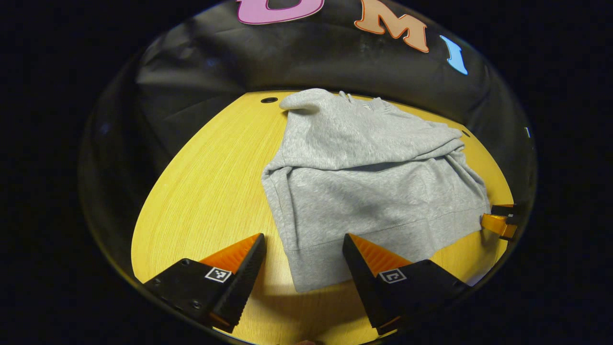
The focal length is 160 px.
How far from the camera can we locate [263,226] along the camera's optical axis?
15.5 cm

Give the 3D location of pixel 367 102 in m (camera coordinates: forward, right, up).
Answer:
(0.390, 0.183, 0.245)

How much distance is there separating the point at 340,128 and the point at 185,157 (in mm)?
289

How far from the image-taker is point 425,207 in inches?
5.78

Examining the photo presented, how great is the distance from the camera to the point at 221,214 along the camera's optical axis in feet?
0.528

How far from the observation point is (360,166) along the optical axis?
0.665ft

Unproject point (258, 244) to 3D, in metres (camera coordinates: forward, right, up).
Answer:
(0.120, -0.043, -0.071)

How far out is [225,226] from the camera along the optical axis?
151mm

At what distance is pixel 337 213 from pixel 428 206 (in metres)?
0.130

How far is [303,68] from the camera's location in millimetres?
386

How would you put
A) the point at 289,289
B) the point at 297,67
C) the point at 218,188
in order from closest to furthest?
the point at 289,289
the point at 218,188
the point at 297,67

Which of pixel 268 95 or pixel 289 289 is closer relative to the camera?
pixel 289 289

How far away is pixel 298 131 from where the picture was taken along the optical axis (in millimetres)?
236

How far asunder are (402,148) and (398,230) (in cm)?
14.8

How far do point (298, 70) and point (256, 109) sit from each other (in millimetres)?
224

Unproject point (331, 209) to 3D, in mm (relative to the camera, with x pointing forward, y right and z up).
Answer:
(160, 26, -43)

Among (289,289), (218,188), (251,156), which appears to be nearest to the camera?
(289,289)

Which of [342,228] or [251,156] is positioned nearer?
[342,228]

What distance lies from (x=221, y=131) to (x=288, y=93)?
0.929 feet

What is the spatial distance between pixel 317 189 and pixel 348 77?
18.40 inches

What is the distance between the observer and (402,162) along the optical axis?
0.207m

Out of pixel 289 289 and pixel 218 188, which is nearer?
pixel 289 289

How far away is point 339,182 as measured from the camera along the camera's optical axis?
181 millimetres
